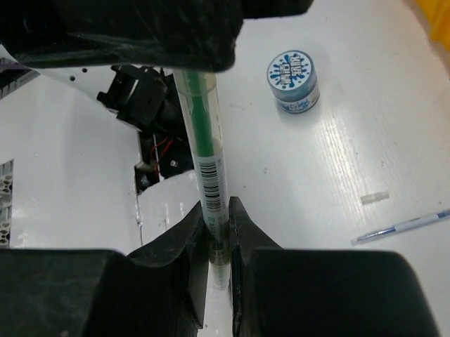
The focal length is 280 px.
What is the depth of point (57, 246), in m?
0.554
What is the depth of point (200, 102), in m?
0.083
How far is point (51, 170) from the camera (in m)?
0.617
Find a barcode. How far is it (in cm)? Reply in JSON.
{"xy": [208, 170], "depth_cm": 9.9}
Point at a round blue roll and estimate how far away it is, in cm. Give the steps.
Pixel: (291, 71)
Opposite edges: (281, 53), (308, 108)
Size in pixels = √((308 - 281)² + (108 - 53)²) = 61 px
True size ≈ 8.8 cm
Distance = focal length · true size / size in pixels = 280 · 8.8 / 61 = 40.4 cm
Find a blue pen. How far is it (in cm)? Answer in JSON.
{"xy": [425, 220], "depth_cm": 33.0}
